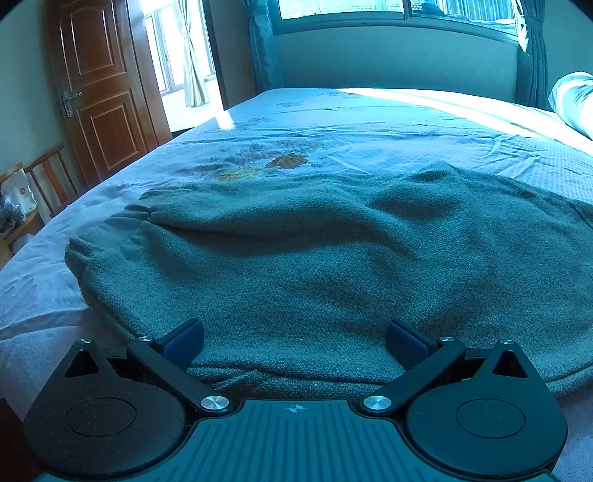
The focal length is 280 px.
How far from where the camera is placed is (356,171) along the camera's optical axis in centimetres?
32.4

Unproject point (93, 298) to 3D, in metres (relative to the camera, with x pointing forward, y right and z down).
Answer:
(0.152, -0.140, 0.028)

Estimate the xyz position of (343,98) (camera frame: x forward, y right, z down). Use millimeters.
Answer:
(832, 161, -545)

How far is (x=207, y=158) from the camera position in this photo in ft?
1.50

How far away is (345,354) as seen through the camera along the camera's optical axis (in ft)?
0.42

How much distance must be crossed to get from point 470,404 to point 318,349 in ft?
0.29

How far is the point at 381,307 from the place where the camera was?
15.1cm

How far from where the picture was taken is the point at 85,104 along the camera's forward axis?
51.75 inches

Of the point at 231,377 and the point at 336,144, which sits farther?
the point at 336,144

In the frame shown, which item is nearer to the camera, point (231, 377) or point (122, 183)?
point (231, 377)

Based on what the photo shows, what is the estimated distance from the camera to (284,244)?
20.0 cm

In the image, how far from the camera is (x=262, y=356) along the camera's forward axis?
132 mm

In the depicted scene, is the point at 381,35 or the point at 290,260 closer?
the point at 290,260

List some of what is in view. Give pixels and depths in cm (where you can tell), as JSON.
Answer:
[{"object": "elastic waistband", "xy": [122, 222], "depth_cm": 21.5}, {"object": "chair", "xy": [45, 181]}, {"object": "bed sheet", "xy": [353, 126], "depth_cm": 48.6}, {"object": "wooden door", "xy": [99, 85], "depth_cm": 136.8}]

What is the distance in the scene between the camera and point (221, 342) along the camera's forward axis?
0.15 metres

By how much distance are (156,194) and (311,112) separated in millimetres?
541

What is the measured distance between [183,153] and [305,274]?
1.510 feet

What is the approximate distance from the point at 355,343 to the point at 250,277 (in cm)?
8.1
